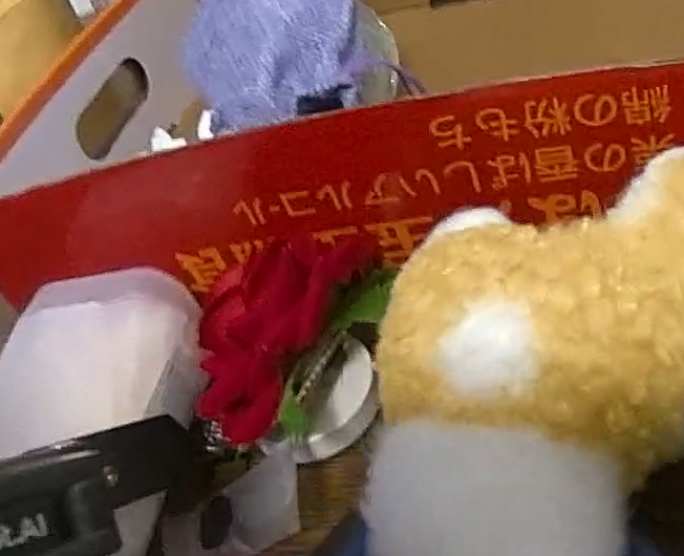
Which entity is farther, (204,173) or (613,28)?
(613,28)

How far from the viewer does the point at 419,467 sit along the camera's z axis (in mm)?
121

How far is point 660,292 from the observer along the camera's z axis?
11.4cm

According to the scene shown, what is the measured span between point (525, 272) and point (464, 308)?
1.2 centimetres

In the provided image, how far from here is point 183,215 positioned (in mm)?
228

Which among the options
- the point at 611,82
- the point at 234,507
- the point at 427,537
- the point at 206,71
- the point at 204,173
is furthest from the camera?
the point at 206,71

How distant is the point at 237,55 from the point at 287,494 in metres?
0.166

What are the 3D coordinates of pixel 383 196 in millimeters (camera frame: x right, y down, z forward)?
(11, -22, 209)

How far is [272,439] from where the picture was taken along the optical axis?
0.194 m

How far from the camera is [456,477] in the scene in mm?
116

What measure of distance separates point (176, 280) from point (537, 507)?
0.543 feet

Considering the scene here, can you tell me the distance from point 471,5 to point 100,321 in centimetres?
25.8

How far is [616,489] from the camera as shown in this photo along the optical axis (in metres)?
0.115

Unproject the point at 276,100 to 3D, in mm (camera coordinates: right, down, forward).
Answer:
(-24, -61, 266)

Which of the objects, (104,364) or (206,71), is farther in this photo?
(206,71)

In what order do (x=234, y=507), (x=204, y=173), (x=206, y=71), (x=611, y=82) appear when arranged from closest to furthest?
1. (x=611, y=82)
2. (x=234, y=507)
3. (x=204, y=173)
4. (x=206, y=71)

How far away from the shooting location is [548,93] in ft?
0.573

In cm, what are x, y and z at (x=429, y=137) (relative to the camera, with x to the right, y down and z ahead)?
(2.1, -3.5, 19.2)

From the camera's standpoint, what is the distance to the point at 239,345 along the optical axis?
0.634 feet

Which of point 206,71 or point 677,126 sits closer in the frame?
point 677,126

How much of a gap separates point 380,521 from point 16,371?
0.144m

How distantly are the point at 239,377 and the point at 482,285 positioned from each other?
3.25 inches

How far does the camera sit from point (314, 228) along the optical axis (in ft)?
0.731
